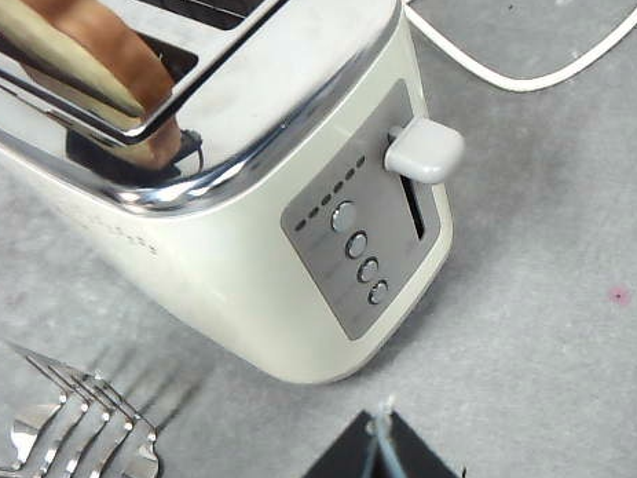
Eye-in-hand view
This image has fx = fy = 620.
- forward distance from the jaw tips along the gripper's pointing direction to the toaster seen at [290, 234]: 12 cm
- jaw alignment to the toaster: left by 4 cm, up by 1 cm
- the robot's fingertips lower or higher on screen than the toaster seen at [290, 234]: lower
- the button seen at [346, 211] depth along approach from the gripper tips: 14 cm
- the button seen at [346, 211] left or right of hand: left
